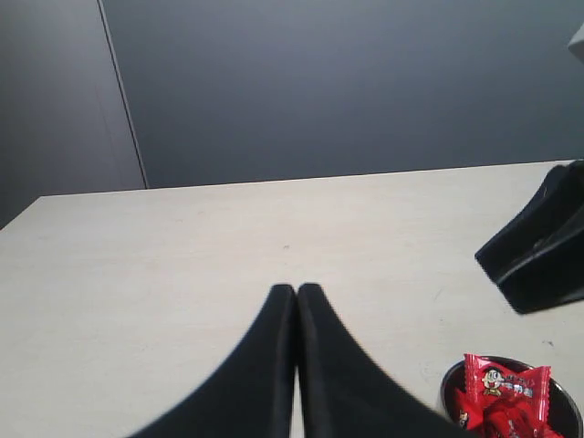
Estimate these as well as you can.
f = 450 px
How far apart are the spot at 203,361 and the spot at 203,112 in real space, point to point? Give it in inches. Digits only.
25.0
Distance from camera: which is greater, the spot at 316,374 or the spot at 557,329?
spot at 557,329
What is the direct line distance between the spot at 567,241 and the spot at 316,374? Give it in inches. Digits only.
5.9
